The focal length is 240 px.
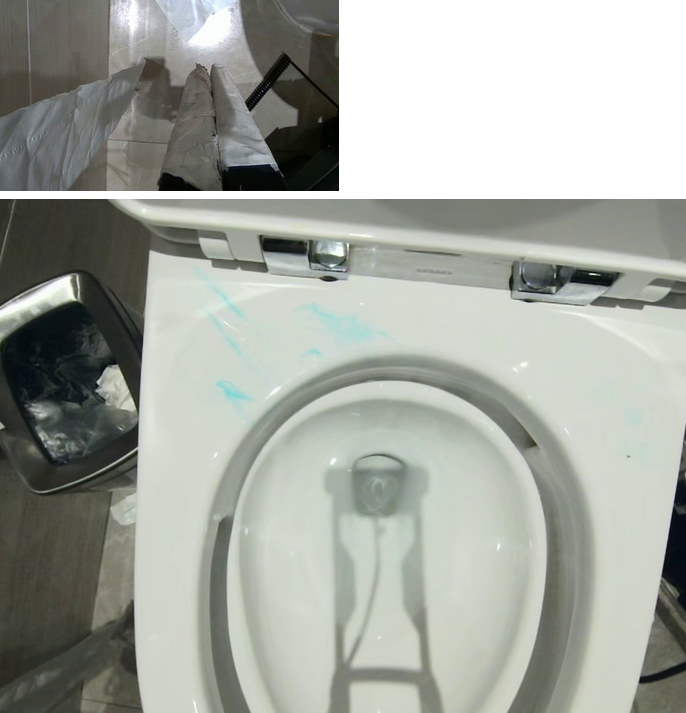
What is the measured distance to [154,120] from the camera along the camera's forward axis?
583 millimetres

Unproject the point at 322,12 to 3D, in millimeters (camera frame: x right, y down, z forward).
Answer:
(265, -145, 395)

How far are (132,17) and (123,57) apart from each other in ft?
0.301

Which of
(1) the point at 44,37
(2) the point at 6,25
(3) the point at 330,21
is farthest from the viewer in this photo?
(3) the point at 330,21

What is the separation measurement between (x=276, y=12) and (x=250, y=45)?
0.093 m

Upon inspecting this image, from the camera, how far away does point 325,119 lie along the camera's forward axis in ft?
1.773

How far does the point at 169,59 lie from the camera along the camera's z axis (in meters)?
0.552

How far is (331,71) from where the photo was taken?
1.706 ft

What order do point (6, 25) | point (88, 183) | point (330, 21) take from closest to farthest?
point (6, 25) < point (330, 21) < point (88, 183)

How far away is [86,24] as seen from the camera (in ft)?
1.420

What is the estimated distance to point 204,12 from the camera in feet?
1.723

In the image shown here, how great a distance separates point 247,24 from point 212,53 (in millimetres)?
102

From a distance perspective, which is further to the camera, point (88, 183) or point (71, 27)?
point (88, 183)

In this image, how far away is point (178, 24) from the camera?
1.753 feet

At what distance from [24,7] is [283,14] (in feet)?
1.597

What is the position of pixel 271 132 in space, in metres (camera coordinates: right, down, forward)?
(0.241, 0.087, 0.556)

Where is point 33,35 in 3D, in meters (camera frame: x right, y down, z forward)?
(-0.155, -0.069, 0.285)

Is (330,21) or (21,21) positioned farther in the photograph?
(330,21)

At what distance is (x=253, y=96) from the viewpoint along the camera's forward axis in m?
0.536

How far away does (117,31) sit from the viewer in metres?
0.548

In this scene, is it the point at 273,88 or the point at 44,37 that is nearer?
the point at 44,37

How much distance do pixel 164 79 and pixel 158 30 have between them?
110mm
